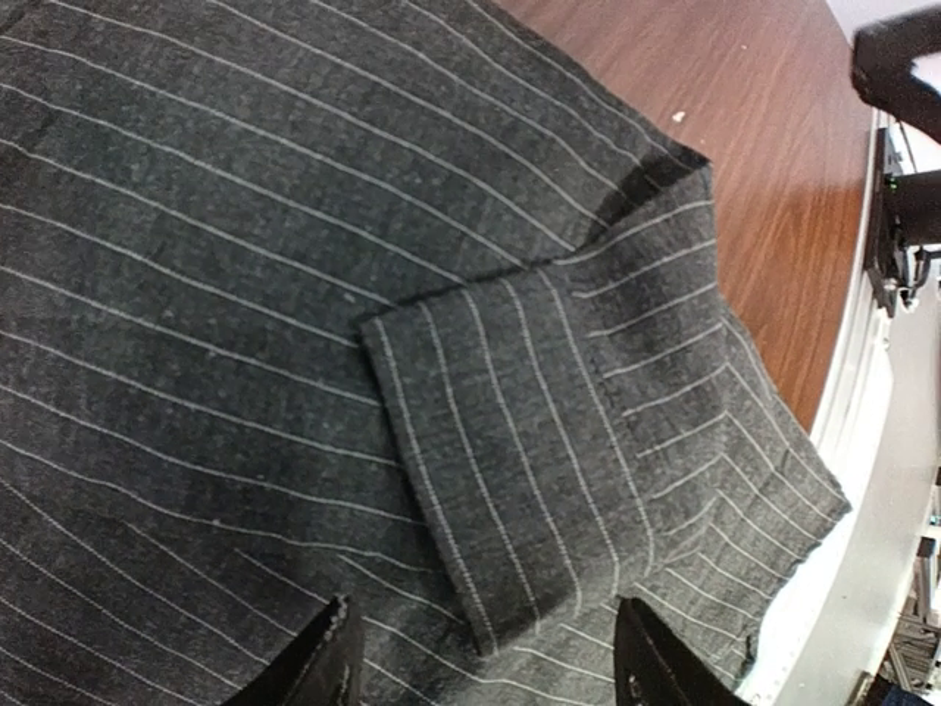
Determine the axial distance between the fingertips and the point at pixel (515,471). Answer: About 3.0 cm
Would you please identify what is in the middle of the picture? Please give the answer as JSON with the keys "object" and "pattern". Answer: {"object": "folded piece of fabric", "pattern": "thin light stripes"}
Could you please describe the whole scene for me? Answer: A dark grey cloth with thin pale stripes is spread over most of the view, with part of it folded over on itself. A reddish-brown wooden surface with a pale edge shows on the right, with some black equipment beyond it. Two dark gripper fingertips reach in from the bottom of the picture.
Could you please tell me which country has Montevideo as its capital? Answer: Montevideo is the capital of Uruguay.
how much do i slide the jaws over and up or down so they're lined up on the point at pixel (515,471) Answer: Right: 0.6 cm / up: 1.8 cm
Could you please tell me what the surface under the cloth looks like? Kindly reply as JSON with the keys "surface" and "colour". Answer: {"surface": "wood-grain tabletop", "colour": "reddish brown"}
